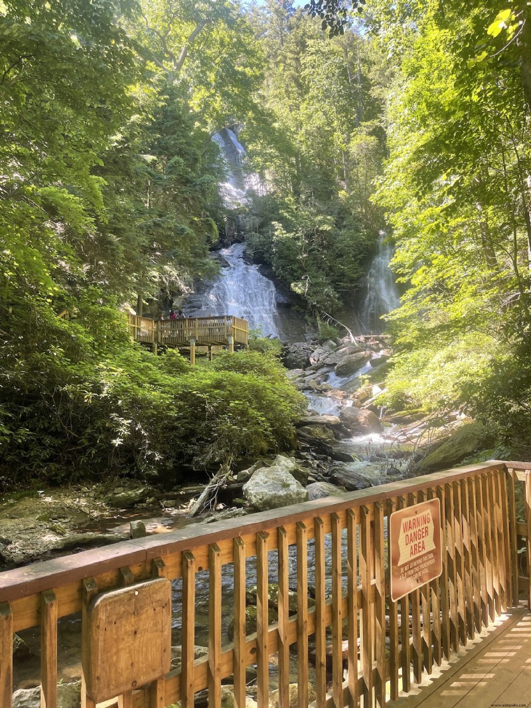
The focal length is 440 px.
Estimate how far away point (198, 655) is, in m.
3.322
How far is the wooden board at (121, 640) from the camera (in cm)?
127.0
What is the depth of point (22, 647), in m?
3.776
